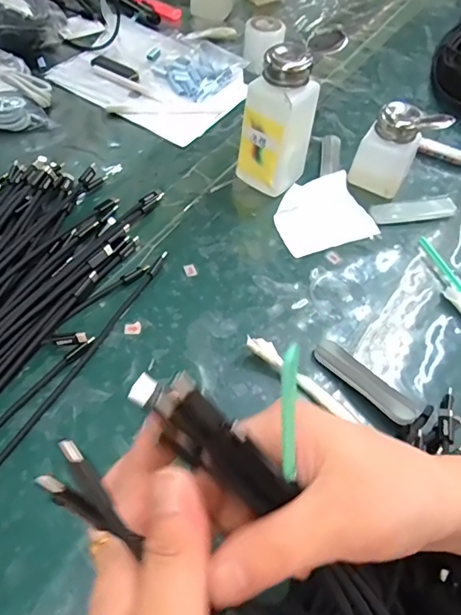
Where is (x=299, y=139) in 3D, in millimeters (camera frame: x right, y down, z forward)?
(64, -155, 430)

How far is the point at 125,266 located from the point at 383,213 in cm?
25.4

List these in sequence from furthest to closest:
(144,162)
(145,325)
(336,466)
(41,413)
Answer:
(144,162) > (145,325) > (41,413) > (336,466)

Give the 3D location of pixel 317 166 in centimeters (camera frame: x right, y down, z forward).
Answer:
(9.3, -15.0, 49.9)

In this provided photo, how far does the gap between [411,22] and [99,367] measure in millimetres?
725

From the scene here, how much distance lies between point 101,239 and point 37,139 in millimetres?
180

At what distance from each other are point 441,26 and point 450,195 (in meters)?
0.43

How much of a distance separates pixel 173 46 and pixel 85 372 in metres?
0.47

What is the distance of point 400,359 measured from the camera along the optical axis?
14.50 inches

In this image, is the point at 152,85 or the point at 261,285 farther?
the point at 152,85

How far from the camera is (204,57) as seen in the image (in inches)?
23.16

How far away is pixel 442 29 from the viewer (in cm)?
72.4

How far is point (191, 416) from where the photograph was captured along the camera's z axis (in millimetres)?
164

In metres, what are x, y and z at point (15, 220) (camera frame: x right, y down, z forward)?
(-0.185, -0.075, 0.402)

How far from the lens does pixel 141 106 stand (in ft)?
1.77

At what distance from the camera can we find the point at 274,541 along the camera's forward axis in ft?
0.51

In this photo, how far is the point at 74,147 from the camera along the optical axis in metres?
0.50

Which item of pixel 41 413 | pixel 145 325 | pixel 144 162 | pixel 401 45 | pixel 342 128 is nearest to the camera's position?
pixel 41 413

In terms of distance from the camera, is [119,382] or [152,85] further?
[152,85]

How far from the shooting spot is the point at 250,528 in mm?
157

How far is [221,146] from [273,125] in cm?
11.0

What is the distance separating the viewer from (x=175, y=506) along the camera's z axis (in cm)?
14.8

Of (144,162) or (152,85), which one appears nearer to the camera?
(144,162)
